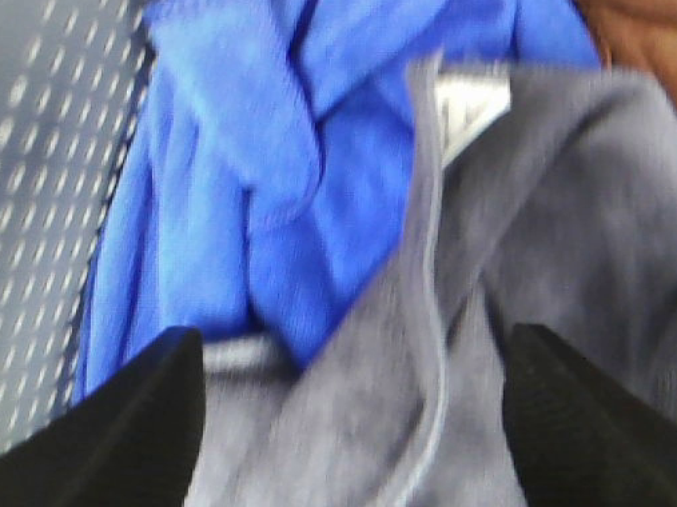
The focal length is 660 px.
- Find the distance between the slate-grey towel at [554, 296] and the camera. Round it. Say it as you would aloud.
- Eight inches.
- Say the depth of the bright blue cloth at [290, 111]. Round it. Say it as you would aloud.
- Eight inches.
